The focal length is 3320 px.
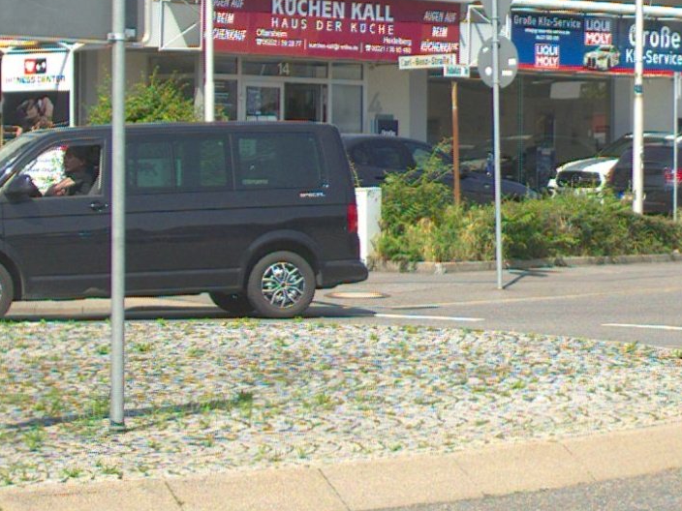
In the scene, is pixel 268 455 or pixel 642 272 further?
pixel 642 272

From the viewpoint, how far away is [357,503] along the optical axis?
1320 centimetres

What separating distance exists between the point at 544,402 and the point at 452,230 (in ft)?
75.7

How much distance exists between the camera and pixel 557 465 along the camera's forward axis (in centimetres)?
1412

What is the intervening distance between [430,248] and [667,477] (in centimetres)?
2547

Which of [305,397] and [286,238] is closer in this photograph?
[305,397]

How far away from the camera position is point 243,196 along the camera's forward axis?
32.7 metres

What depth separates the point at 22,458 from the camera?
14063 mm

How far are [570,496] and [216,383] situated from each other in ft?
16.9

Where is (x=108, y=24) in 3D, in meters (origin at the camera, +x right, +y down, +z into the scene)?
(-1.06, -1.05, 15.18)

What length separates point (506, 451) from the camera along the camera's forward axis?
14127 mm

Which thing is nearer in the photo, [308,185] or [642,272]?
[308,185]

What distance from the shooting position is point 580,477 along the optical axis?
14157 millimetres

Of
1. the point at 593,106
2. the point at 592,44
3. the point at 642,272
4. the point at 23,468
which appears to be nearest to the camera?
the point at 23,468

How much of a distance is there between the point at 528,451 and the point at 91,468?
192 centimetres

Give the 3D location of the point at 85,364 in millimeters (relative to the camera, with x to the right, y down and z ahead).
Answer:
(-1583, 673, 20651)

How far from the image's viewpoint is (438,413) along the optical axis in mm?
16308

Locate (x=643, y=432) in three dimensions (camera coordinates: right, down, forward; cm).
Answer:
(138, 80, 1513)

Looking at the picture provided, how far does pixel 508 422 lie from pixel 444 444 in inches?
41.7

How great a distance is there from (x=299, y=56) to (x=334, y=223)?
25624 mm

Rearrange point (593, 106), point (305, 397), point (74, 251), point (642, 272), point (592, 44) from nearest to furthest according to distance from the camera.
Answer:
point (305, 397)
point (74, 251)
point (642, 272)
point (592, 44)
point (593, 106)

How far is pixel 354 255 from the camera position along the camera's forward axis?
108 ft

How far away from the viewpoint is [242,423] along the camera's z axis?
15.7 meters
